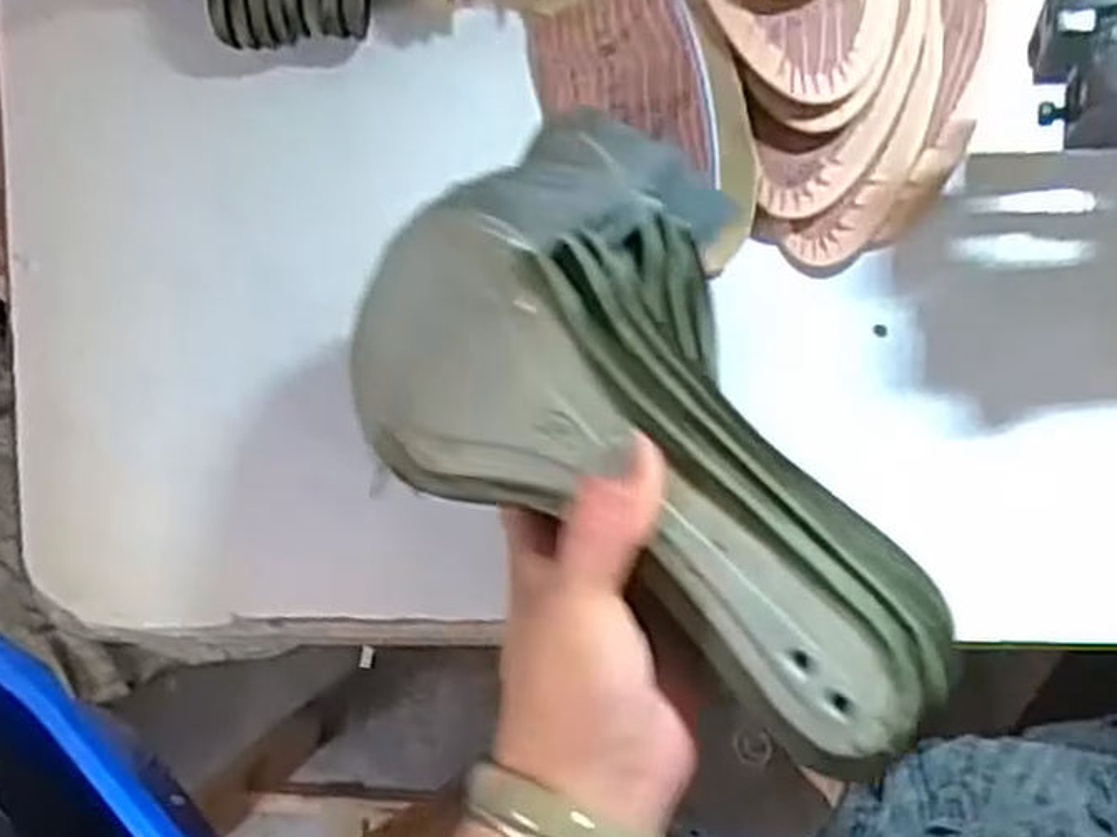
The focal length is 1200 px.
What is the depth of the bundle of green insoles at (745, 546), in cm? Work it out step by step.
Edge pixels: (378, 267), (953, 678)
Real span ≈ 22.3 cm
Span in pixels = √((953 − 378)² + (678 − 267)²) = 707 px
Distance from the camera = focal length × real span / span in pixels = 1200 × 22.3 / 707 = 37.9 cm
